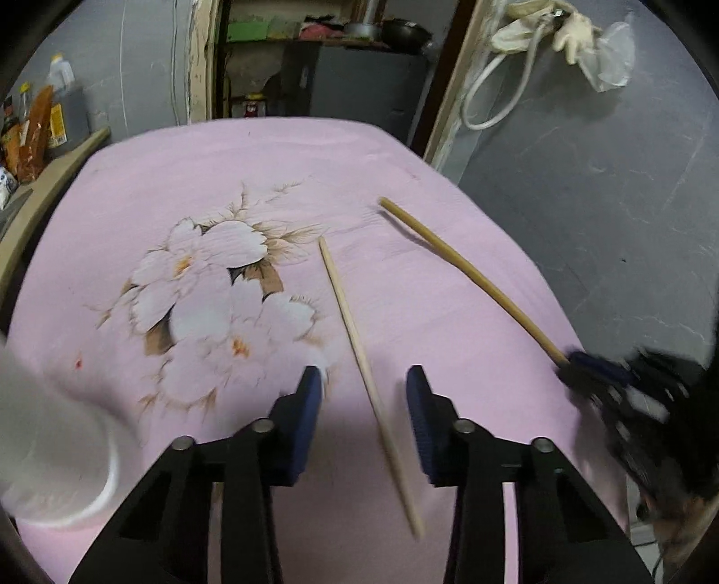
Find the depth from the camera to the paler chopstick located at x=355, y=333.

14.9cm.

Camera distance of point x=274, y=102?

113.5cm.

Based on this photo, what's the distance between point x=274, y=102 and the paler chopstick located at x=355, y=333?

154.3cm.

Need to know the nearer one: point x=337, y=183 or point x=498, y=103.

Point x=337, y=183.

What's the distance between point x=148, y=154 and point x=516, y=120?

87.7cm.

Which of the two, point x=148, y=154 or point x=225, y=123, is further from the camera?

Point x=225, y=123.

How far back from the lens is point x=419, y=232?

20.4cm.

